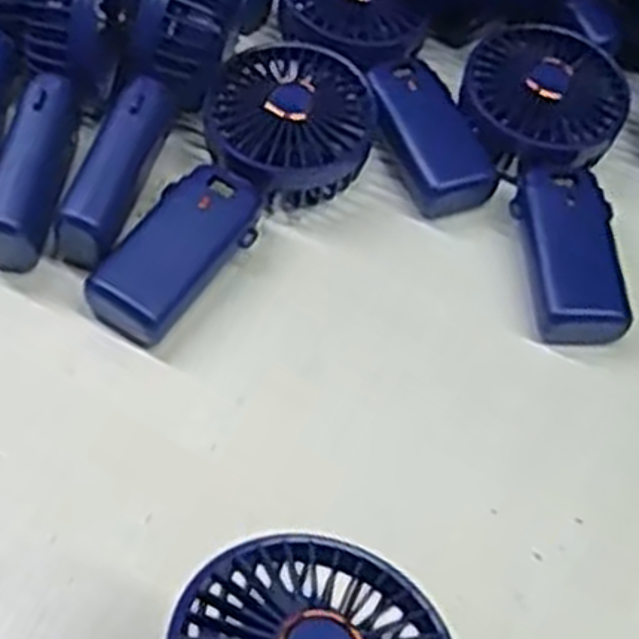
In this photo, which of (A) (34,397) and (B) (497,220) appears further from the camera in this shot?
(B) (497,220)

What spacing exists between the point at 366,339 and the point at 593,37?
9.15 inches

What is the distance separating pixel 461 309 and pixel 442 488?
9.6 cm

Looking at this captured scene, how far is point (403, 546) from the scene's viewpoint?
47.1cm

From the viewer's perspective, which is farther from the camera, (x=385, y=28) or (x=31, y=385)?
(x=385, y=28)

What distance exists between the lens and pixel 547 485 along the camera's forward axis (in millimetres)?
503

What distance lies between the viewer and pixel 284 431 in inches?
19.61

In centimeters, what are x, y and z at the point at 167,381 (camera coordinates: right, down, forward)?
(-7.0, 2.8, 51.1)

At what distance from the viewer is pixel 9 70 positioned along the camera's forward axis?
55.0cm

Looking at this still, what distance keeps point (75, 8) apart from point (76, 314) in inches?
5.85

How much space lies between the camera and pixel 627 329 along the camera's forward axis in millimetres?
539

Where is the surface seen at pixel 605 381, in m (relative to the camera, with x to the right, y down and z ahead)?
(0.136, 0.029, 0.536)

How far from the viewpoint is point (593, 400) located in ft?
1.734

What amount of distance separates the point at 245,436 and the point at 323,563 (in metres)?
0.146

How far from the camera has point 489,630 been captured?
17.98 inches

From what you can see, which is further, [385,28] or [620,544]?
[385,28]

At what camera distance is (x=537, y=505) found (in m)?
0.496

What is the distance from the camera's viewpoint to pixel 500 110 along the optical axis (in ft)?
1.926

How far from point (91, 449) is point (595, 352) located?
0.797 ft

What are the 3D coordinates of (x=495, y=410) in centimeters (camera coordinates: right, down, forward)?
(8.1, 4.2, 51.9)

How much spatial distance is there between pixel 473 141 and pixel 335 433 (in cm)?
18.9
